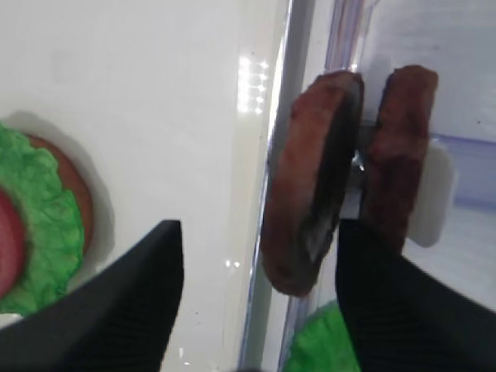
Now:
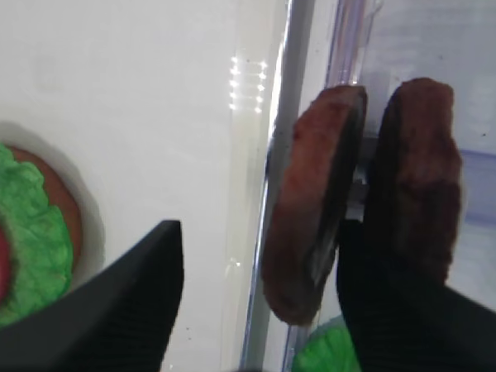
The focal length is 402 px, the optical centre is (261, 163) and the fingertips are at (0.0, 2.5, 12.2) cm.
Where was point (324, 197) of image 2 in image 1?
[318, 170]
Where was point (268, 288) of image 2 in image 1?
[267, 260]
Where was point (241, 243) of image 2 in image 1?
[242, 234]
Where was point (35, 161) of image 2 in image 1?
[50, 148]
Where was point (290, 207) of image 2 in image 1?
[286, 180]
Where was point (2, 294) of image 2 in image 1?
[17, 275]
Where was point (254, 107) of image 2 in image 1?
[256, 96]
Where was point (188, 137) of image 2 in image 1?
[194, 127]
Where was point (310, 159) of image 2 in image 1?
[305, 135]
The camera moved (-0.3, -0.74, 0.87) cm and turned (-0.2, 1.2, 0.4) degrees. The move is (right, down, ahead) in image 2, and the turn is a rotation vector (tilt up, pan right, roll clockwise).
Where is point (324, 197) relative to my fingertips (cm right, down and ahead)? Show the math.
Same point in image 1: (318, 170)
Lens distortion: small
Corrected for the turn = (318, 170) rotated by (0.2, -1.2, -0.4) degrees = (309, 168)
Disparity in y = 168 - 197 = -29 px
Pixels from centre = 168 - 163 = 5 px
Depth = (focal length * move down - pixels from centre * move ahead) / disparity = (402 * (-0.74) - 5 * 0.87) / (-29) = (-297.48 - 4.35) / (-29) = -301.83 / (-29) = 10.4 cm
Right of the camera = (x - centre x) * depth / focal length = (324 - 261) * 10.4 / 402 = 1.6 cm
Down from the camera = (y - centre y) * depth / focal length = (197 - 163) * 10.4 / 402 = 0.9 cm
Offset = (right, down, depth) - fingertips = (1.6, 0.9, 10.4) - (0.0, 2.5, 12.2) = (1.6, -1.6, -1.8) cm
Would closing now pinch that exact spot? no
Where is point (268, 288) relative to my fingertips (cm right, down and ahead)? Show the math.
Same point in image 1: (267, 260)
Lens distortion: small
Corrected for the turn = (267, 260) rotated by (0.2, -1.2, -0.4) degrees = (259, 258)
Disparity in y = 258 - 288 = -30 px
Pixels from centre = 258 - 163 = 95 px
Depth = (focal length * move down - pixels from centre * move ahead) / disparity = (402 * (-0.74) - 95 * 0.87) / (-30) = (-297.48 - 82.65) / (-30) = -380.13 / (-30) = 12.7 cm
Right of the camera = (x - centre x) * depth / focal length = (268 - 261) * 12.7 / 402 = 0.2 cm
Down from the camera = (y - centre y) * depth / focal length = (288 - 163) * 12.7 / 402 = 3.9 cm
Offset = (right, down, depth) - fingertips = (0.2, 3.9, 12.7) - (0.0, 2.5, 12.2) = (0.2, 1.4, 0.5) cm
Would closing now pinch that exact spot? maybe
